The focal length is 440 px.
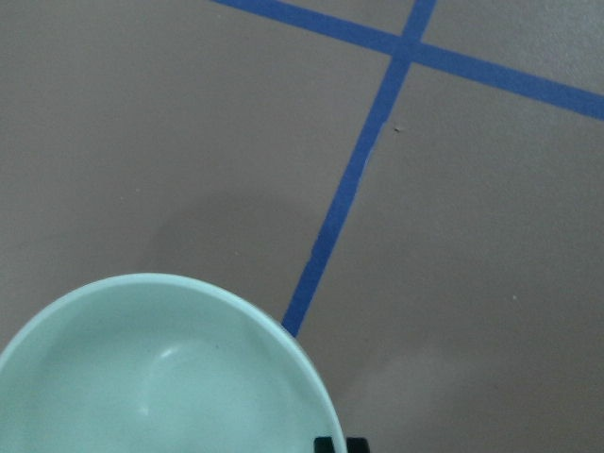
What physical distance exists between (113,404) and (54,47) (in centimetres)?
21.9

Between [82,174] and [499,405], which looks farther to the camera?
[82,174]

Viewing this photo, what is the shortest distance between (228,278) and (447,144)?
0.427ft

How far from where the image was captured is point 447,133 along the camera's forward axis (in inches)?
8.15

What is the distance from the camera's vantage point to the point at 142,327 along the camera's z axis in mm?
185

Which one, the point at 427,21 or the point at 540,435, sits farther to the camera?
the point at 427,21

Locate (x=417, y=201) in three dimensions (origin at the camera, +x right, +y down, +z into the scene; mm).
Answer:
(55, -11, 209)

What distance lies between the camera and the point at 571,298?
0.622 feet

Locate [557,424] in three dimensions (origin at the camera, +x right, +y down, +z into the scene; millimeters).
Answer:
(111, 87, 188)

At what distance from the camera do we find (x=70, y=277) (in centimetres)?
26.0

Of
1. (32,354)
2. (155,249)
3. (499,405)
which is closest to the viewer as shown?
(32,354)

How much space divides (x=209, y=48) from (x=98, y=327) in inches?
6.21

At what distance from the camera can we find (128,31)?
0.845 ft

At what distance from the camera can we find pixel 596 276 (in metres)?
0.188

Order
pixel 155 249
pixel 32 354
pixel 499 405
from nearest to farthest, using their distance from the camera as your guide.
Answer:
pixel 32 354 → pixel 499 405 → pixel 155 249

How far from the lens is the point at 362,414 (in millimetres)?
211

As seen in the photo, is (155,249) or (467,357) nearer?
(467,357)

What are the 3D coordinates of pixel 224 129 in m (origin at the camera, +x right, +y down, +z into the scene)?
(-0.043, -0.052, 0.238)

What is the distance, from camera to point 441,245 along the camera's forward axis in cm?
20.5

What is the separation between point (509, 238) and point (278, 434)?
0.439 ft

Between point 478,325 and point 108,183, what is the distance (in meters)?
0.215

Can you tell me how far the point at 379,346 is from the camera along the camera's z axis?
0.210 metres

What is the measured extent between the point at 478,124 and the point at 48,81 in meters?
0.254
